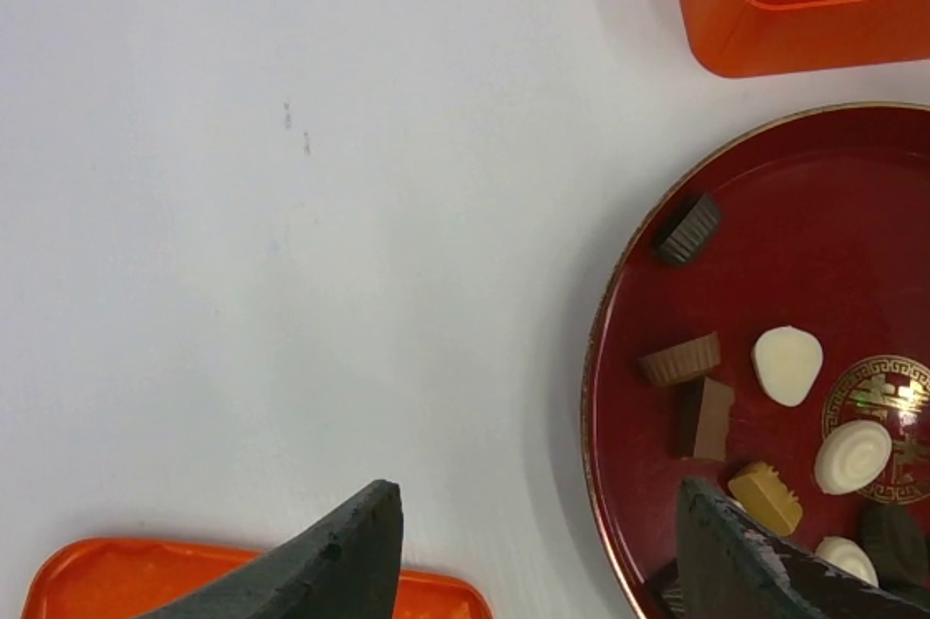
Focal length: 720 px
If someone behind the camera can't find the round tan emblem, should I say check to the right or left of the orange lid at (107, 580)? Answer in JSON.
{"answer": "right"}

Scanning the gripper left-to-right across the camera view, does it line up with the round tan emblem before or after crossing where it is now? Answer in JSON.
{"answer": "after"}

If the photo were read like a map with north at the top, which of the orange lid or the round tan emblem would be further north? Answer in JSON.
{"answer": "the round tan emblem"}

